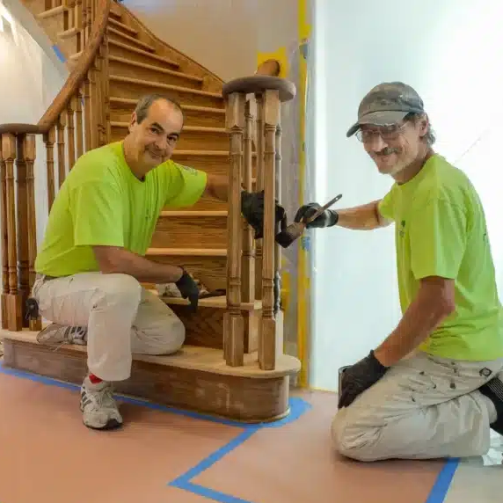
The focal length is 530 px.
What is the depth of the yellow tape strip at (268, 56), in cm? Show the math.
Edge pixels: (256, 62), (287, 62)
Physical size ≈ 12.1 cm
Size in pixels = 287 − 256 = 31 px
Depth = focal length × physical size ÷ size in pixels = 530 × 12.1 ÷ 31 = 206.9 cm
